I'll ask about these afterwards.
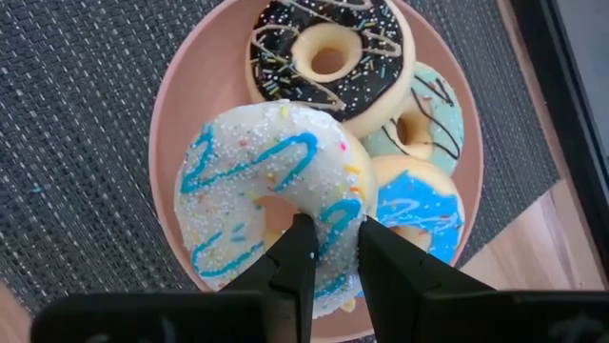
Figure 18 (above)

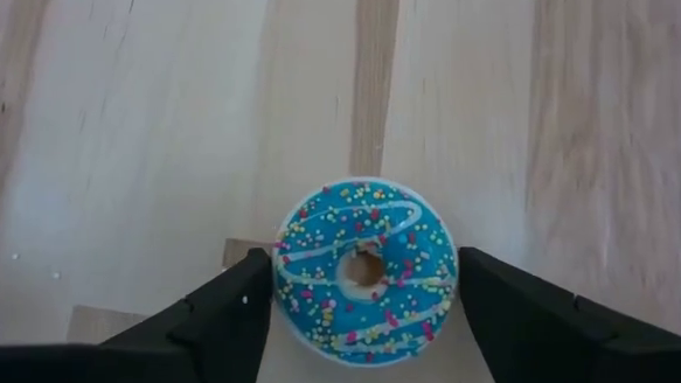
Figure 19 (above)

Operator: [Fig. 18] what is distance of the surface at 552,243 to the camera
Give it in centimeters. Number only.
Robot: 26
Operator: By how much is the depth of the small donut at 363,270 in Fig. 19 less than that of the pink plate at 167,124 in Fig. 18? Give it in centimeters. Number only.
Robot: 4
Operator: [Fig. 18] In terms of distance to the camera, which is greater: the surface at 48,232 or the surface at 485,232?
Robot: surface at 485,232
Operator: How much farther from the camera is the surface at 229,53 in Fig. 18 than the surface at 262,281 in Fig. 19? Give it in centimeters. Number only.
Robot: 7
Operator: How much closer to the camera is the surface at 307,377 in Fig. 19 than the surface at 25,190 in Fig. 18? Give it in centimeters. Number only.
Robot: 3
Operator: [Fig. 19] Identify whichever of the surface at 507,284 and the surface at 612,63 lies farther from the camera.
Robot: surface at 612,63
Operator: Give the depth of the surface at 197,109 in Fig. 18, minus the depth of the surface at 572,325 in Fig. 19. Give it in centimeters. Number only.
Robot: 9
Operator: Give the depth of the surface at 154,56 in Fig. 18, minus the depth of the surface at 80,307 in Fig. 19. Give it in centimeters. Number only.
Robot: 5
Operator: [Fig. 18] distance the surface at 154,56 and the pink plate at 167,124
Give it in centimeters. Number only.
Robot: 5
